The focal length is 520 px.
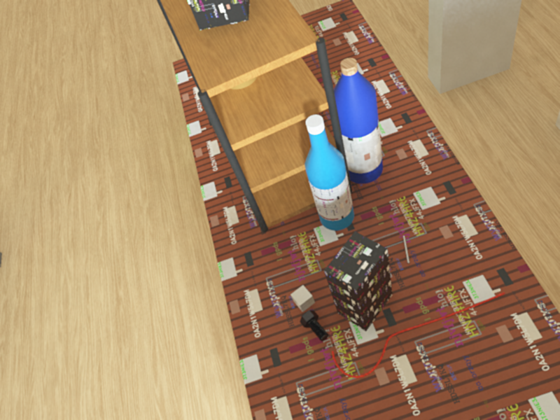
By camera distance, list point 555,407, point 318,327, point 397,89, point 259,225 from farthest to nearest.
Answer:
point 397,89 → point 259,225 → point 318,327 → point 555,407

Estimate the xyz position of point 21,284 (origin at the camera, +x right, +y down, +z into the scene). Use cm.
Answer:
(-121.8, 35.1, 242.7)

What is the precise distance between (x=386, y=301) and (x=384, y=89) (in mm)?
592

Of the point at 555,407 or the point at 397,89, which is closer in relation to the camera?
the point at 555,407

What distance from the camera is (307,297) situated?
3.310ft

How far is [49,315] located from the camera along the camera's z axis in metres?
2.29

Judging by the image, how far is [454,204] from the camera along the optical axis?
1090 mm

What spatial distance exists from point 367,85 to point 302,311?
457mm

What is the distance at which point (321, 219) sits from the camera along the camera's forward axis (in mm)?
1111

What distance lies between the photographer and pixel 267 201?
1.19m

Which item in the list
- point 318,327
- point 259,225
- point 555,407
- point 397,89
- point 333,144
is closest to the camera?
point 555,407

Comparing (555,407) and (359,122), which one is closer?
(555,407)

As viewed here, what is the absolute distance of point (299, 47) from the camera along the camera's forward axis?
0.84m

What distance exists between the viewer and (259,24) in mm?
898

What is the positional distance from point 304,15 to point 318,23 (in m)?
0.07

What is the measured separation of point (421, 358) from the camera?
0.93 meters

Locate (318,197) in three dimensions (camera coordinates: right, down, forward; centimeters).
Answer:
(7.8, -2.6, 102.9)

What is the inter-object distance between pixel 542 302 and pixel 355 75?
53.5 cm

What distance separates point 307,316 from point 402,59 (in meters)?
2.08

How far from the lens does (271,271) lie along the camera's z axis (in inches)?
43.15

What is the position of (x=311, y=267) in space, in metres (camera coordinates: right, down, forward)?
(0.067, 0.120, 1.081)

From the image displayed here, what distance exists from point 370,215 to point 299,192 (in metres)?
0.17
